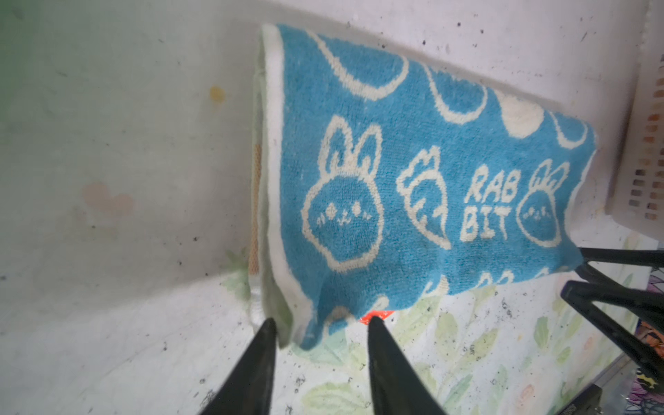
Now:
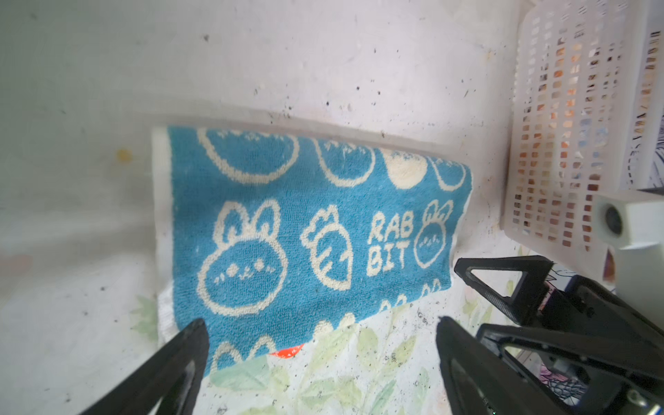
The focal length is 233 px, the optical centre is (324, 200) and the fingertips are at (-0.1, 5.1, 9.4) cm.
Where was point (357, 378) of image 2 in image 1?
[433, 366]
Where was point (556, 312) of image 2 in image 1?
out of view
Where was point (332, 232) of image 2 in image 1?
[428, 181]
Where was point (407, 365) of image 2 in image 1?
[486, 360]
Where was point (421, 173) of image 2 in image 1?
[537, 120]
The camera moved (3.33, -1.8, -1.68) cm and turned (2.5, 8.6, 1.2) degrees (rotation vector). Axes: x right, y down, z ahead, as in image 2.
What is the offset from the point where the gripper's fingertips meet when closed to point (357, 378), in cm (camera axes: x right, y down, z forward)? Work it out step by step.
Same point in image 1: (433, 366)
Lens distortion: small
With the camera's turn undone = (433, 366) rotated by (-2.5, -8.6, -1.2) degrees = (399, 370)
Shift in x = 399 - 357 = 42 px
Pixels from centre = 399 - 324 = 75 px
Depth = (focal length * move right - pixels from centre * move ahead) / shift = (233 * 3.33 - 75 * (-1.68)) / 42 = (775.89 - (-126)) / 42 = 901.89 / 42 = 21.5 cm
Right of the camera: about 3.1 cm
Down from the camera: about 15.4 cm
Offset = (right, down, depth) - fingertips = (3.1, 15.4, 21.5) - (-0.1, 5.1, 9.4) = (3.2, 10.3, 12.1) cm
Between the fingers? no
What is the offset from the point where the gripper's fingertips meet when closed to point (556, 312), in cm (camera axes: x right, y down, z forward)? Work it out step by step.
Same point in image 1: out of view, so can't triangulate
Depth by eye: about 20.7 cm
Right of the camera: about 20.7 cm
Down from the camera: about 9.4 cm
Offset = (right, down, depth) - fingertips = (20.7, 9.4, 20.7) - (-0.1, 5.1, 9.4) = (20.8, 4.3, 11.3) cm
Between the fingers? no
